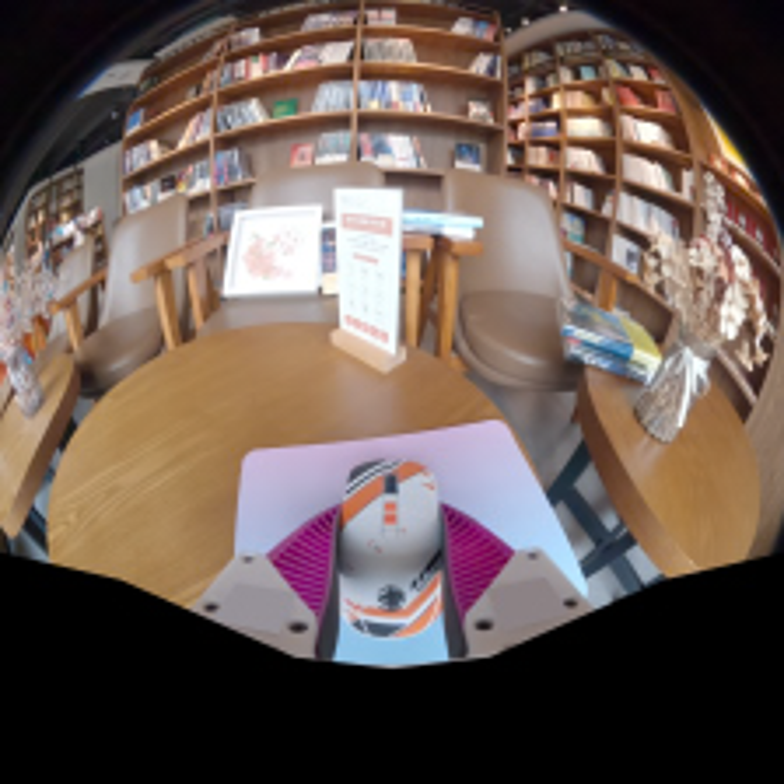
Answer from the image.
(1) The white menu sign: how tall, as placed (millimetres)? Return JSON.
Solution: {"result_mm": 200}
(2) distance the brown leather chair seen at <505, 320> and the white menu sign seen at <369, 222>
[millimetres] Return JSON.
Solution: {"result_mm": 538}
